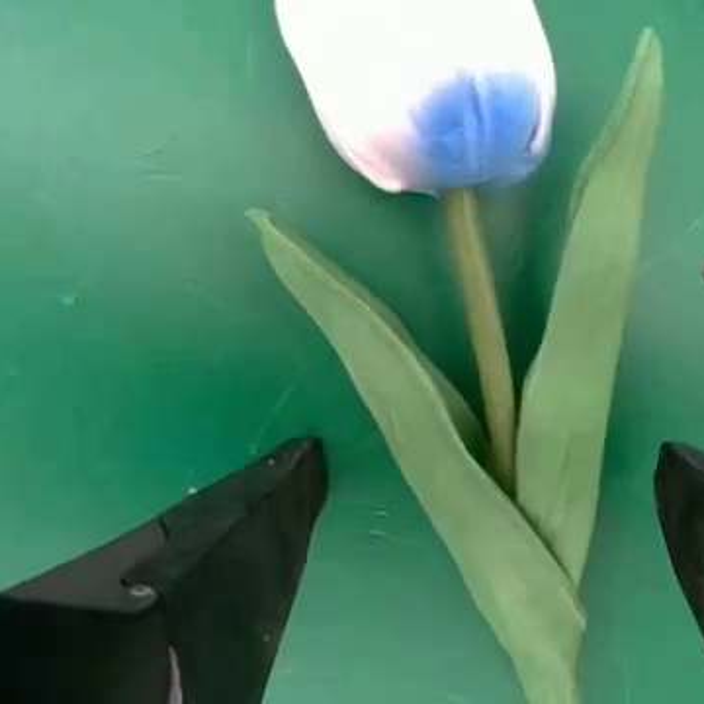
(1) Pushing the broad green leaf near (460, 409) leftward: does that bring it nearer the image centre?
Solution: Yes
(2) Which way should the camera pan to push the broad green leaf out of the frame as quickly as possible: left or right?
Solution: Left
